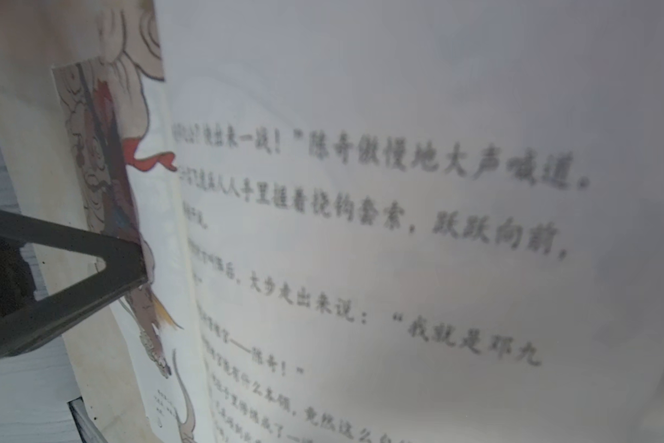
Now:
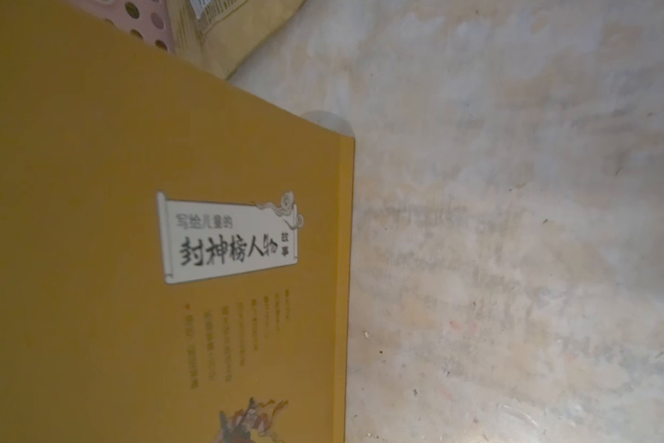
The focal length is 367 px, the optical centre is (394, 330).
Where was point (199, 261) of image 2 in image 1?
moved
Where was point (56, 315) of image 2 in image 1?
moved
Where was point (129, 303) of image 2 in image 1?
moved
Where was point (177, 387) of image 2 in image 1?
moved
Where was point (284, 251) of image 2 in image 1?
moved
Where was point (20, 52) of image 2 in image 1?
moved
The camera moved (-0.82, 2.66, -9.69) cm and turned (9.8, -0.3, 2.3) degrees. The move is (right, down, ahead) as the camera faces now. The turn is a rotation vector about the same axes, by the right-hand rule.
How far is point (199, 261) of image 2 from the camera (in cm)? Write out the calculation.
Match in image 1: it moved, so can't triangulate
Depth ≈ 13.5 cm
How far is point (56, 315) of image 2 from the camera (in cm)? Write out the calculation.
Match in image 1: it moved, so can't triangulate
Depth ≈ 10.1 cm
